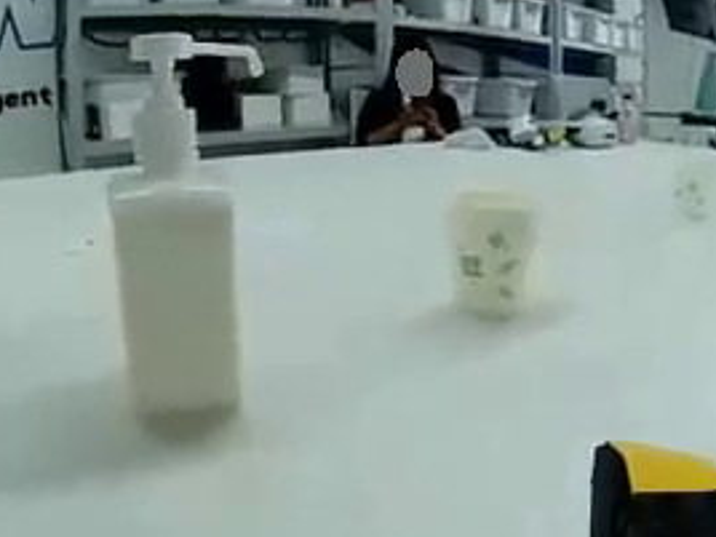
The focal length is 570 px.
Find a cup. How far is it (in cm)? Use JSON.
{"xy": [490, 252], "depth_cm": 37.3}
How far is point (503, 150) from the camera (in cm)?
140.7
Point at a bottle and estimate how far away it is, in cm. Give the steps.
Position in the image: (177, 300)
Edges: (113, 221), (233, 228)
Size in pixels = √((233 − 113)² + (228 − 221)²) = 120 px
True size ≈ 5.5 cm
Depth = focal length × true size / size in pixels = 570 × 5.5 / 120 = 26.1 cm
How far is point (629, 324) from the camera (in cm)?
36.6
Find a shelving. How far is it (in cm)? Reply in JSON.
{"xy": [271, 14], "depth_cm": 259.5}
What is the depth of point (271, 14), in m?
2.595
